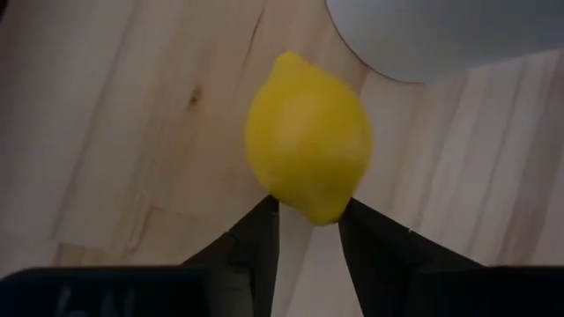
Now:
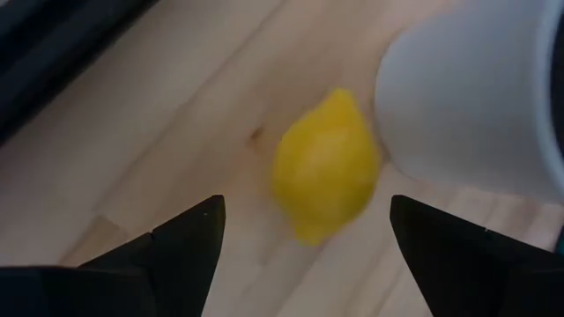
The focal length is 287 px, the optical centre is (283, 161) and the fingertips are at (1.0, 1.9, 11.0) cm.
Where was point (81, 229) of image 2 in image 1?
[50, 259]
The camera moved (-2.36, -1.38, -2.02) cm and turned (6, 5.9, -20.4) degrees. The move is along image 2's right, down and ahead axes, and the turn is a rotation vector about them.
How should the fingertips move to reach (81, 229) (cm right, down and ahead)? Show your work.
In image 1: (50, 259)
Lens distortion: small
With the camera's turn undone = (50, 259) rotated by (-6, -5.9, 20.4) degrees = (-40, 199)
Disparity in x = -40 - 81 = -121 px
Pixels from centre = -40 - 283 = -323 px
Depth = (focal length * move right - pixels from centre * move ahead) / disparity = (287 * (-2.36) - (-323) * (-2.02)) / (-121) = (-677.32 - 652.46) / (-121) = -1329.78 / (-121) = 11.0 cm
Right of the camera: about -7.9 cm
Down from the camera: about 2.6 cm
Offset = (right, down, depth) - fingertips = (-7.9, 2.6, 11.0) - (1.0, 1.9, 11.0) = (-8.9, 0.7, 0.0) cm
Between the fingers? no
